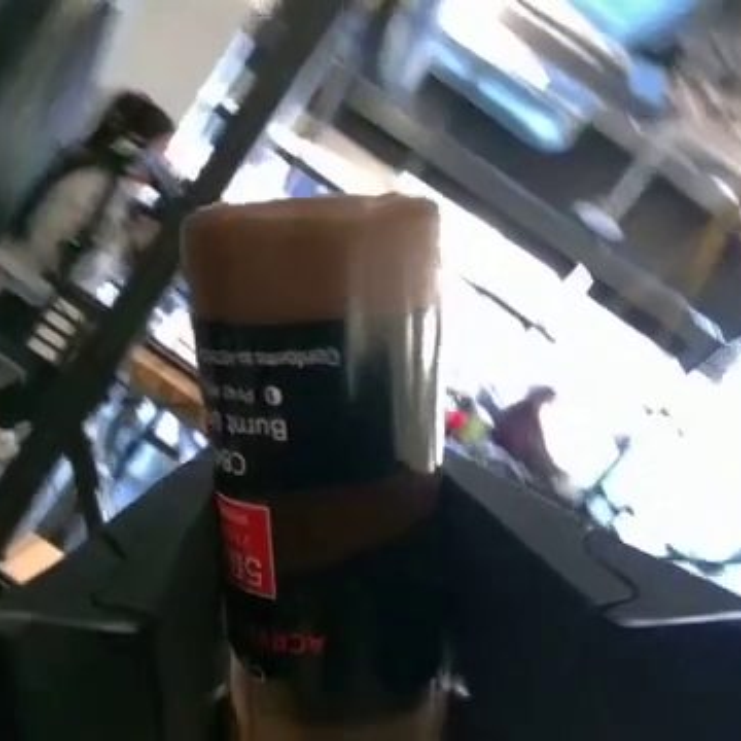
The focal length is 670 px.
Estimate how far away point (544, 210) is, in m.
4.09
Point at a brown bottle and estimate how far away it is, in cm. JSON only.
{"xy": [311, 268], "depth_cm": 7.6}
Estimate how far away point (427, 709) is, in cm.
8.9
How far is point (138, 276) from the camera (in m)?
0.55
